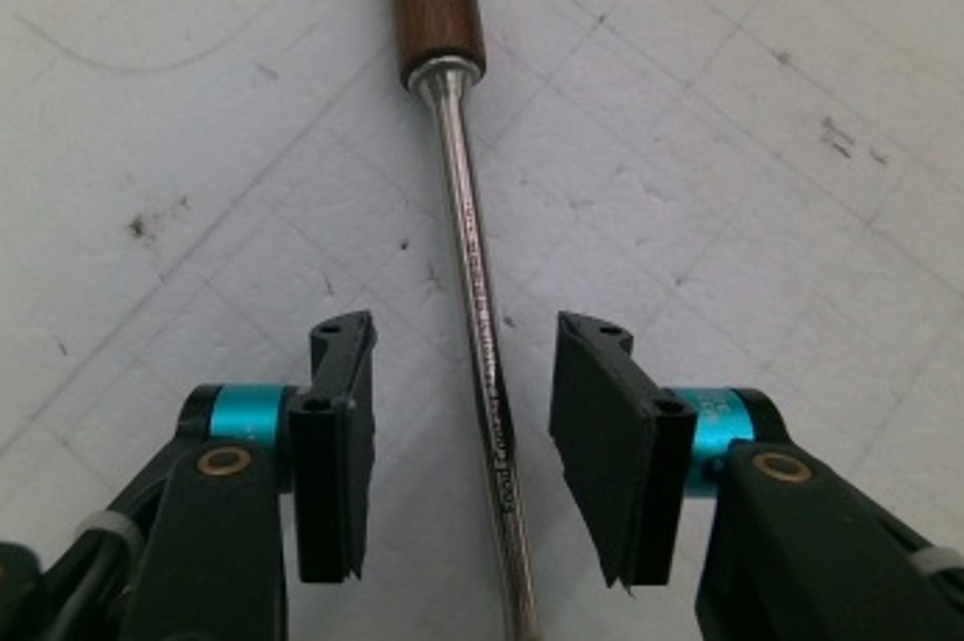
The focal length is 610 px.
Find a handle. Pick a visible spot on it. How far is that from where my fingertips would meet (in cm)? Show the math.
Where the fingertips would meet: at (457, 372), depth ≈ 11.4 cm
Handle: at (440, 31), depth ≈ 10.4 cm
Forward = object depth - fingertip depth = 10.4 - 11.4 = -1.0 cm
Right of the fingertips ≈ -0.4 cm
Down from the fingertips ≈ -6.0 cm
Total distance = √(forward² + right² + down²) = √((-1.0)² + (-0.4)² + (-6.0)²) = 6.1 cm
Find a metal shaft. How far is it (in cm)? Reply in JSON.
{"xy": [443, 76], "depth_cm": 9.8}
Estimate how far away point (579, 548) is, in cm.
11.3
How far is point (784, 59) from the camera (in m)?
0.131
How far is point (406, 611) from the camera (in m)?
0.110
